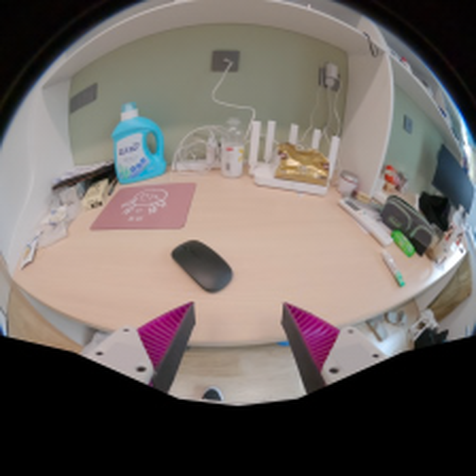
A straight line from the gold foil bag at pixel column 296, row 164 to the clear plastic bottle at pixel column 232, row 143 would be 189 mm long.
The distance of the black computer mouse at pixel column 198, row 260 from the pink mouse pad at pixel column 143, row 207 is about 252 mm.
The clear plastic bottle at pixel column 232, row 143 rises 172 mm from the table.
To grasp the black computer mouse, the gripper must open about 50 mm.
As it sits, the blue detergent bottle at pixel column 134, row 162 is 251 mm tall.
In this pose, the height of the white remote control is 20 mm.
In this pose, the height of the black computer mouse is 20 mm.
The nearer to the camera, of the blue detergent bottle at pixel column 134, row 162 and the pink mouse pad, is the pink mouse pad.
